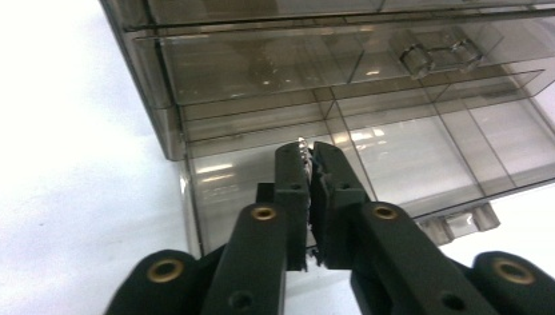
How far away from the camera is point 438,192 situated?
0.494ft

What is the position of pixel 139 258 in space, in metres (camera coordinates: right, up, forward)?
(-0.057, -0.042, 0.119)

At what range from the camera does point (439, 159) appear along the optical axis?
161 millimetres

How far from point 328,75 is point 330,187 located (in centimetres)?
5.6

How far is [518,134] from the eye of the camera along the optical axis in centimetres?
17.7

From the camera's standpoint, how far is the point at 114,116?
15.0cm

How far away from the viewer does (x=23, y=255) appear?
115 millimetres

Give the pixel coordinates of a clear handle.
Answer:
(439, 54)

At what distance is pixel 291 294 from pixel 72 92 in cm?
15.1

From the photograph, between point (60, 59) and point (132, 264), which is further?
point (60, 59)

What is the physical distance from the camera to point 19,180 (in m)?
0.13

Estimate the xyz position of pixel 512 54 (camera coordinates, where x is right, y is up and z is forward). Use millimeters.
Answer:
(116, 51, 141)

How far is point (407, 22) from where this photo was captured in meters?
0.10

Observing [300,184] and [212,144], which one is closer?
[300,184]

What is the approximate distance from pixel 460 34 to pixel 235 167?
114 mm

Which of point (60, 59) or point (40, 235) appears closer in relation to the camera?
point (40, 235)

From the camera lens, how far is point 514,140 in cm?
17.4
